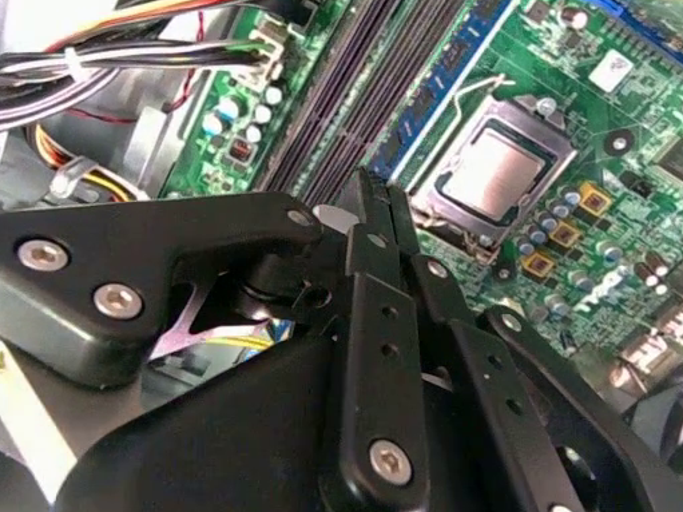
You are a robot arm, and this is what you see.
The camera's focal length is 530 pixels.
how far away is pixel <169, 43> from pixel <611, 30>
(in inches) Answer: ~6.2 in
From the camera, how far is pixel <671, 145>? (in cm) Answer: ~21.6 cm
